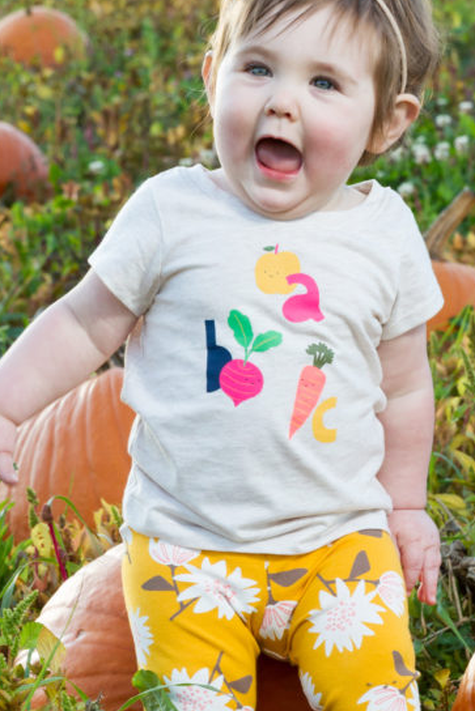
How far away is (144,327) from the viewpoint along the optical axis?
2196 mm

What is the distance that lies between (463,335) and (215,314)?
102 cm

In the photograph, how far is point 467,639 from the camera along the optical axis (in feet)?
7.86

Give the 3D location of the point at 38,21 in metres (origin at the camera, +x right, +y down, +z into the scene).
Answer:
(-0.94, -1.57, 6.14)

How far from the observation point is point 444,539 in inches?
101

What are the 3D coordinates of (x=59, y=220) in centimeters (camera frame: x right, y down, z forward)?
(-58, -44, 429)

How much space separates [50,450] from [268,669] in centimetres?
86

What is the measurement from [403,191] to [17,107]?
1.85 meters

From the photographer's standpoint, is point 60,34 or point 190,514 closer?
point 190,514

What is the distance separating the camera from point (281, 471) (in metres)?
2.08

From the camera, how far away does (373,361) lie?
221 cm

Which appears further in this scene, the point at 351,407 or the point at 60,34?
the point at 60,34

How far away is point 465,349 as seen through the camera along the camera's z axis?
2.53 meters

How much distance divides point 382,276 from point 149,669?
0.73 meters

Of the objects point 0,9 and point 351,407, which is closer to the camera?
point 351,407

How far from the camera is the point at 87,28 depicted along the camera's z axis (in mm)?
6516

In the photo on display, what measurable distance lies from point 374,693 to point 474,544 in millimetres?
567

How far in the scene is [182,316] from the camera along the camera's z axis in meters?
2.13

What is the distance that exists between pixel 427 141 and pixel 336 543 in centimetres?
310

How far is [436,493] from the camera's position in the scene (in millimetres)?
2817

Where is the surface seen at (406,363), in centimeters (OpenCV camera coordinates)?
(29, 1, 230)
